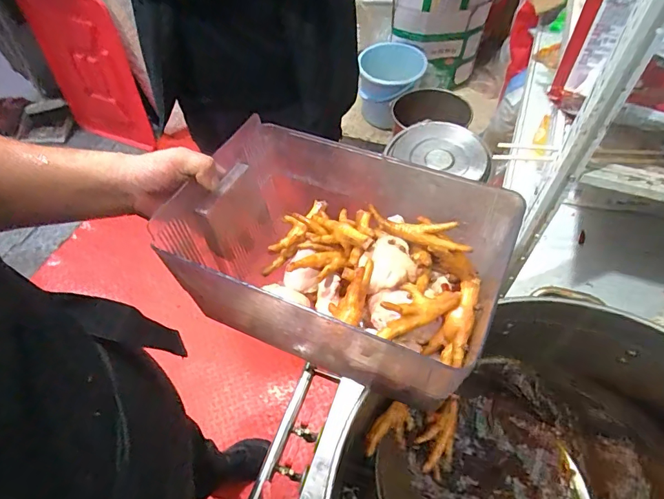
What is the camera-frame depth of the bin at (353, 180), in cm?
47.9
